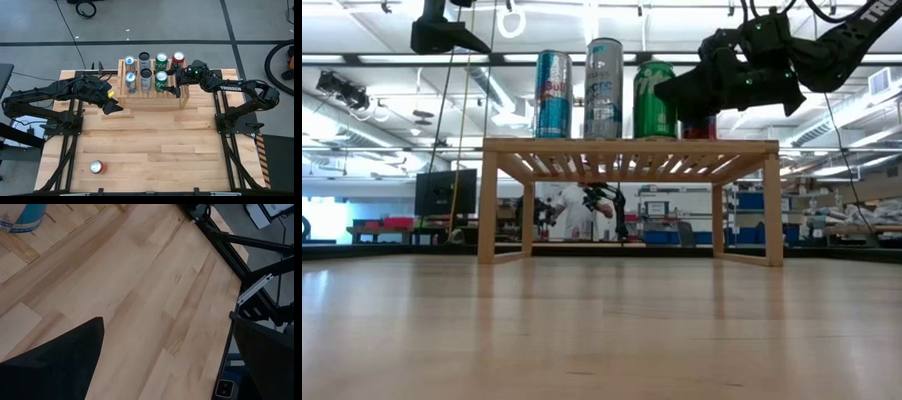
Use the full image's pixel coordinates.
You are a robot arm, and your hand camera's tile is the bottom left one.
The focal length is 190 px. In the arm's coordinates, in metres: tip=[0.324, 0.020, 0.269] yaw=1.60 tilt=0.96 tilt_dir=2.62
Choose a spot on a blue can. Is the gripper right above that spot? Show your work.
Blue can: at (11, 206)
Where the gripper would land: (58, 362)
Offset right in the picture ≈ -0.096 m
Offset up in the picture ≈ 0.088 m
Picture right, in the arm's axes = (cos(yaw), sin(yaw)) = (cos(1.60), sin(1.60)) = (-0.029, 1.000)
Picture up, in the arm's axes = (-sin(yaw), cos(yaw)) = (-1.000, -0.029)
Move = offset right × picture right + offset up × picture up = -0.096 × (-0.029, 1.000) + 0.088 × (-1.000, -0.029) = (-0.085, -0.099) m
New position = tip + move = (0.324, 0.020) + (-0.085, -0.099) = (0.239, -0.079) m
Distance to move = √((-0.085)² + (-0.099)²) = 0.130 m
Lined up (within 0.02 m)? 0.130 ≥ 0.02, so no
